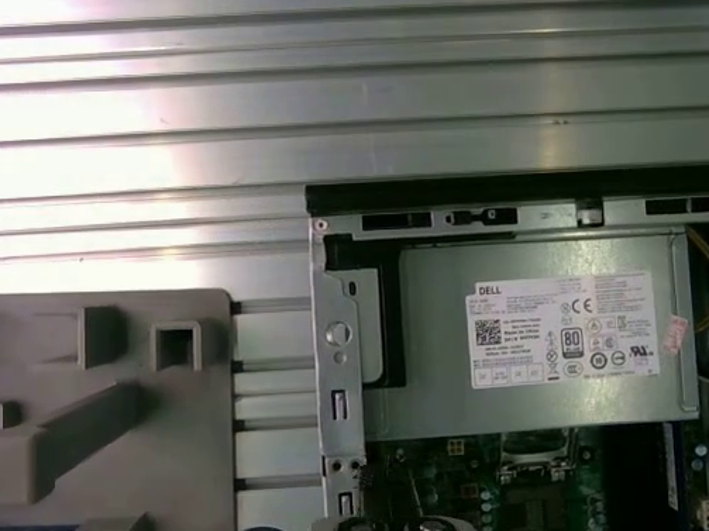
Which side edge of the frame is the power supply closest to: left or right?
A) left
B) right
B)
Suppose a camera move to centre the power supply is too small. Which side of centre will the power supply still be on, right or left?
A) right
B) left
A)
